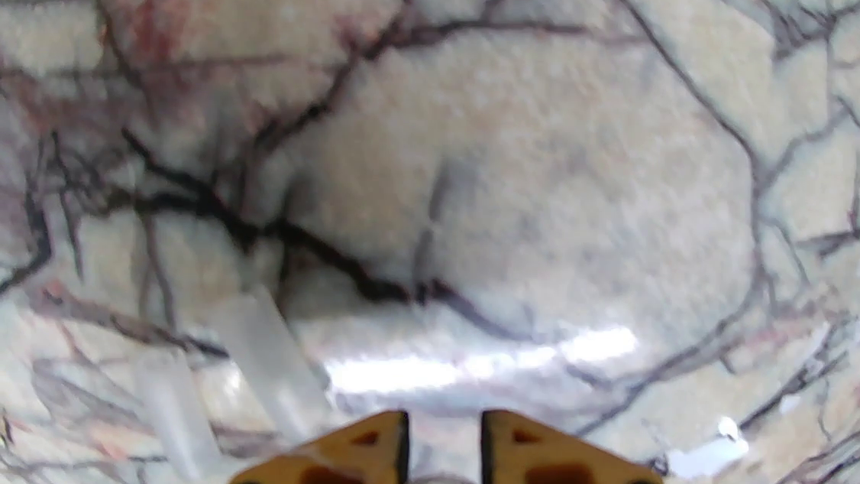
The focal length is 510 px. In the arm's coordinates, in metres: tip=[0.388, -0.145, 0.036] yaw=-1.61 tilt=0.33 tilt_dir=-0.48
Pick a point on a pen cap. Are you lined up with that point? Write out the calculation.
Pen cap: pixel (164, 382)
Where the gripper would land: (417, 413)
Error right in the picture ≈ -0.063 m
Error up in the picture ≈ -0.010 m, after correcting for the viewing angle (in raw pixels, the point is above the landing spot)
Picture right, in the arm's axes = (cos(yaw), sin(yaw)) = (cos(-1.61), sin(-1.61)) = (-0.039, -0.999)
Picture up, in the arm's axes = (-sin(yaw), cos(yaw)) = (0.999, -0.039)
Move = error right * picture right + error up * picture up = -0.063 * (-0.039, -0.999) + (-0.010) * (0.999, -0.039) = (-0.008, 0.063) m
New position = tip + move = (0.388, -0.145) + (-0.008, 0.063) = (0.380, -0.082) m
Length of the move = sqrt((-0.008)^2 + 0.063^2) = 0.064 m
Lined up (within 0.02 m)? 0.064 >= 0.02, so no
